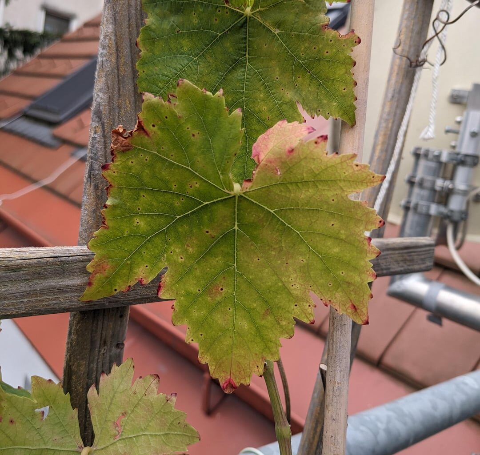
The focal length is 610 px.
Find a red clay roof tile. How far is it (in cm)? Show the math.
Position in the image: (50, 66)
Opposite edges: (15, 71), (89, 61)
Span in pixels = √((89 − 15)² + (71 − 61)²) = 75 px
True span ≈ 23.6 cm
Distance = focal length × true span ÷ span in pixels = 610 × 23.6 ÷ 75 = 191.9 cm
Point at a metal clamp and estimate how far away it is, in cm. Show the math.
Position in the image: (434, 209)
Opposite edges: (401, 203), (466, 217)
Span in pixels = √((466 − 401)² + (217 − 203)²) = 66 px
True span ≈ 9.8 cm
Distance = focal length × true span ÷ span in pixels = 610 × 9.8 ÷ 66 = 90.6 cm
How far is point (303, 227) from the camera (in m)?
0.329
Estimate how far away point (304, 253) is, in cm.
33.0
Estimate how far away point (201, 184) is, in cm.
32.9
